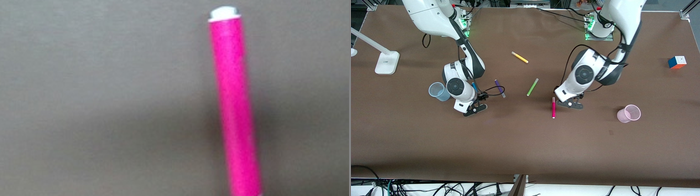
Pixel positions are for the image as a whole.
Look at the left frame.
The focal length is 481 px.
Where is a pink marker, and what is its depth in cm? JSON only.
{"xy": [237, 130], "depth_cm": 24.5}
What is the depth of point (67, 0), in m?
0.24
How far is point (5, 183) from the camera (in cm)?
26.3
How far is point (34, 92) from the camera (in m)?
0.25
